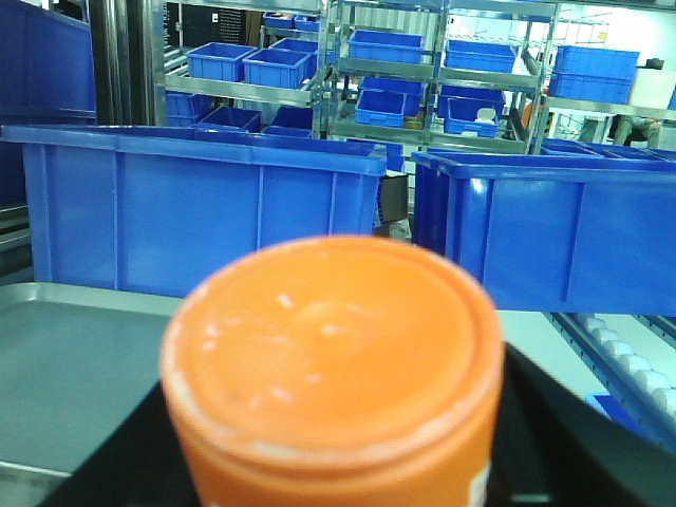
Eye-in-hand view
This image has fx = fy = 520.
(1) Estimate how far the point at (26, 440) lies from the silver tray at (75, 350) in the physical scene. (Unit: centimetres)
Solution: ~11.9 cm
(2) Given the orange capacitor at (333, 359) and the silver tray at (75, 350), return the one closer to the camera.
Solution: Going with the orange capacitor.
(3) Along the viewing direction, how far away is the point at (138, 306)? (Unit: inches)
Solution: Its depth is about 20.0 in.
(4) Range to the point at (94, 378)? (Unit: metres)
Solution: It's about 0.383 m away.
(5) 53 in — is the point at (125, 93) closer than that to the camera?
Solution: Yep
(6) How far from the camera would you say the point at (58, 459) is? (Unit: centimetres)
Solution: 29.7 cm from the camera.
